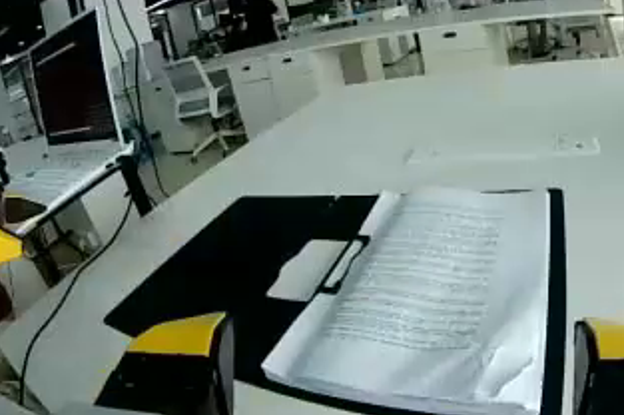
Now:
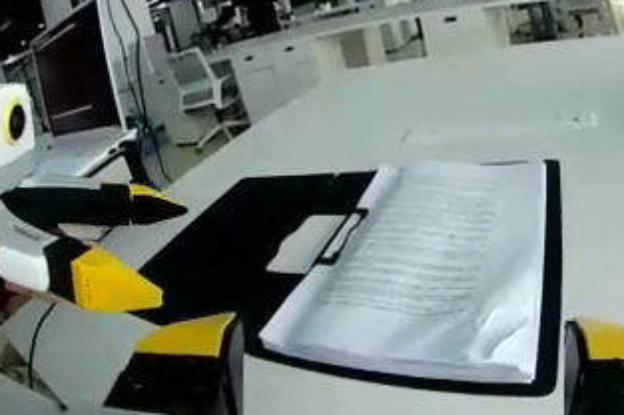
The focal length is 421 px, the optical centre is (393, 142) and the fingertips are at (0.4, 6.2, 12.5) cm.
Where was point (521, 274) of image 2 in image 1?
[525, 309]
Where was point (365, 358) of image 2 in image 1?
[370, 392]
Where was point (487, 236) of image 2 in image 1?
[491, 268]
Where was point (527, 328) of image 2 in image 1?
[532, 366]
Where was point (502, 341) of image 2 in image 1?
[508, 381]
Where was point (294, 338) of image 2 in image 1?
[296, 369]
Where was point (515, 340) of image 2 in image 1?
[521, 379]
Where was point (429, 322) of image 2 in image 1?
[435, 358]
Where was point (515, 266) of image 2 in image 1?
[519, 301]
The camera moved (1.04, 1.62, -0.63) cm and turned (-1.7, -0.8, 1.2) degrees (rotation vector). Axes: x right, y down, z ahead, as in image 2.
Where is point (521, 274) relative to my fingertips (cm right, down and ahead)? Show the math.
In image 1: (525, 309)
Lens distortion: too large to triangulate
Estimated depth ≈ 31.4 cm
Right of the camera ≈ 10.2 cm
Down from the camera ≈ 10.5 cm
Offset = (right, down, depth) − fingertips = (10.2, 10.5, 31.4) − (0.4, 6.2, 12.5) = (9.8, 4.3, 18.9) cm
Between the fingers? no
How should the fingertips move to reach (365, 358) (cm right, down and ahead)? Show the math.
In image 1: (370, 392)
Lens distortion: too large to triangulate
Estimated depth ≈ 27.1 cm
Right of the camera ≈ -2.0 cm
Down from the camera ≈ 15.3 cm
Offset = (right, down, depth) − fingertips = (-2.0, 15.3, 27.1) − (0.4, 6.2, 12.5) = (-2.4, 9.1, 14.6) cm
Between the fingers? no
